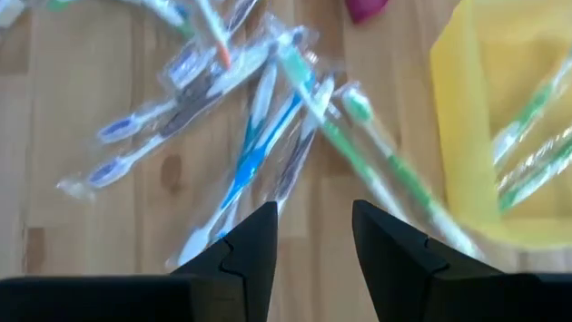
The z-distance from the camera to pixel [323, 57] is twenty-six centimetres.
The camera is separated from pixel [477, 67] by nineteen centimetres.
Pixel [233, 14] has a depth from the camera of twenty-six centimetres.
